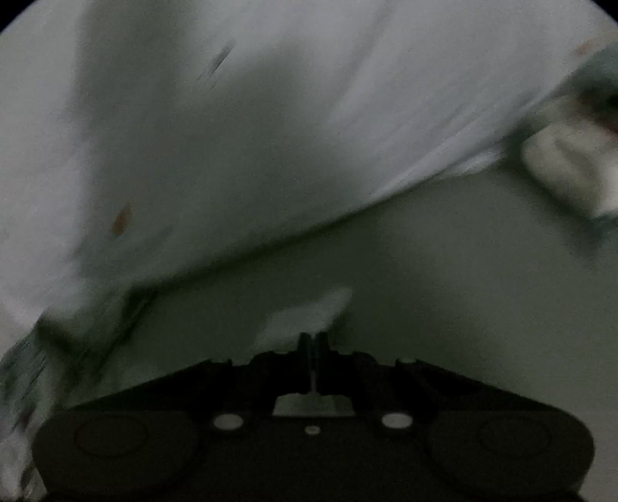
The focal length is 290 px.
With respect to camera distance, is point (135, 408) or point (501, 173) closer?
point (135, 408)

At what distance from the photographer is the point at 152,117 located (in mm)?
280

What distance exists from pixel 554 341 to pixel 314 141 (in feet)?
1.087

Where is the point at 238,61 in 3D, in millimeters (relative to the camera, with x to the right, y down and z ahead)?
(-86, -233, 254)

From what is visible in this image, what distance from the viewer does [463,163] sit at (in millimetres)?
360

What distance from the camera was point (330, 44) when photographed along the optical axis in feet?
0.792

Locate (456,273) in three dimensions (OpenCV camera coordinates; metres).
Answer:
(0.152, 0.006, 0.281)

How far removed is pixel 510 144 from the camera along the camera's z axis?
0.332 m

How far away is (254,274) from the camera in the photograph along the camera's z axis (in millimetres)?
395

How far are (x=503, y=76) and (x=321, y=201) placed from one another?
1.057ft

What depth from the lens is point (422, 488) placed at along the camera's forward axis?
0.035 metres

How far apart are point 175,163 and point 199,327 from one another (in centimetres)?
21.4

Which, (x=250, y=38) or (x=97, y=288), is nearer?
(x=250, y=38)

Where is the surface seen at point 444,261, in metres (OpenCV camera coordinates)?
(0.146, -0.008, 0.300)

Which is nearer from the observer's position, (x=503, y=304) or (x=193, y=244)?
(x=503, y=304)

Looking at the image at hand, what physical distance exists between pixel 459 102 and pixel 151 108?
15.36 inches

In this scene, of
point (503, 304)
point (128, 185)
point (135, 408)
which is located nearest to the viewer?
point (135, 408)

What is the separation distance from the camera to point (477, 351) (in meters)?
0.213

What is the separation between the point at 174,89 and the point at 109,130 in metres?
0.114

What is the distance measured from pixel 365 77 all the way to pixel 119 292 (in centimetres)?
51.7

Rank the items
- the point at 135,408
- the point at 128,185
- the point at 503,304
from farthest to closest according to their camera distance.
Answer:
the point at 128,185
the point at 503,304
the point at 135,408

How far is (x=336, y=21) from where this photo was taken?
0.221m

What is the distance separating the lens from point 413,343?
24.3cm
